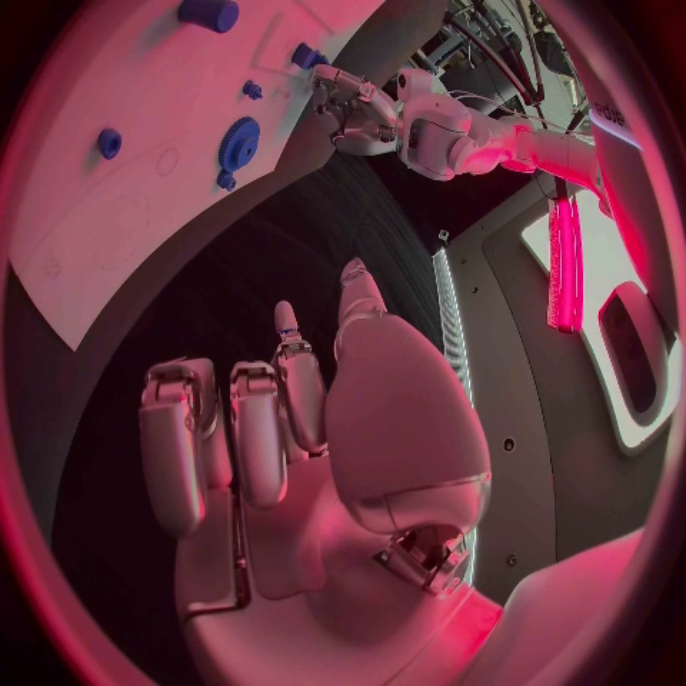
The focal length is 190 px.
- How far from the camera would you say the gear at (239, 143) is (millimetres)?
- approximately 158 millimetres
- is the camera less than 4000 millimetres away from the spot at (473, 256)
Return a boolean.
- true
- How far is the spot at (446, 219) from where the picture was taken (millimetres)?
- approximately 2845 millimetres
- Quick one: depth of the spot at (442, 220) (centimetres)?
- approximately 288.4 centimetres
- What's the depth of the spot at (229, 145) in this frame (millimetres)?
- approximately 149 millimetres
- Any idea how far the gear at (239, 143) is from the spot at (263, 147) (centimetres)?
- approximately 9.8 centimetres
